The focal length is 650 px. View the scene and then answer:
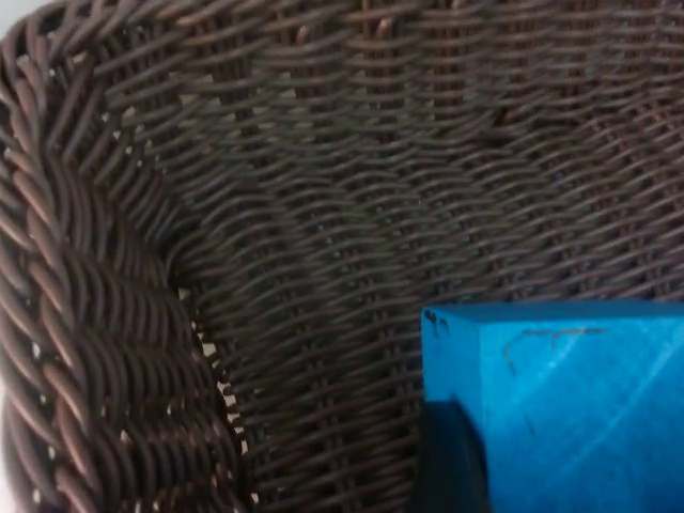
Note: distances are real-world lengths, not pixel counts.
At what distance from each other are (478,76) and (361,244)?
64 mm

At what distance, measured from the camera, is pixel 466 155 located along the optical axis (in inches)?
8.80

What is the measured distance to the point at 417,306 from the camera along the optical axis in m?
0.197

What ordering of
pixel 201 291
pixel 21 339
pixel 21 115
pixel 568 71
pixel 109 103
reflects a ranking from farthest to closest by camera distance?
pixel 568 71, pixel 201 291, pixel 109 103, pixel 21 115, pixel 21 339

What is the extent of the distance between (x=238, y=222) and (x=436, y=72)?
7.6 centimetres

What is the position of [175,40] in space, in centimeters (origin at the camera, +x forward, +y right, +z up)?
(16.6, -4.3, 5.7)

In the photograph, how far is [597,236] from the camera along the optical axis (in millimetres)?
213

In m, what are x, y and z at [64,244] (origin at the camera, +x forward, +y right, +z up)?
(0.138, -0.059, 0.005)

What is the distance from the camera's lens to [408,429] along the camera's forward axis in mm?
180

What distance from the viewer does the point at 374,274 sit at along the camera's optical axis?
201 mm

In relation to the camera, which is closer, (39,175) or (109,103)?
(39,175)

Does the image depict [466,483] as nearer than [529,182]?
Yes

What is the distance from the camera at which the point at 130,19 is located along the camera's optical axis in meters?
0.160

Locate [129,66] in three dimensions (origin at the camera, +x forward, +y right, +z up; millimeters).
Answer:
(167, -54, 51)

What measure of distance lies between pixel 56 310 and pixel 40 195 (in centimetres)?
2.7

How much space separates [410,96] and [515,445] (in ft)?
0.431

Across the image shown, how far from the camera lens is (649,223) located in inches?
8.54

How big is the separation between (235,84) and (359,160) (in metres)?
0.050

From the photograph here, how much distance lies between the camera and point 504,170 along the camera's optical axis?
0.222 m

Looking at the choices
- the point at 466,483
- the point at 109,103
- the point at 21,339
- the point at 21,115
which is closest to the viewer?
the point at 466,483

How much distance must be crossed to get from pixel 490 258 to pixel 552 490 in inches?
4.55

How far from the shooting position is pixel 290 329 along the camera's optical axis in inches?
7.49

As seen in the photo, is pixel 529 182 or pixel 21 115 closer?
pixel 21 115
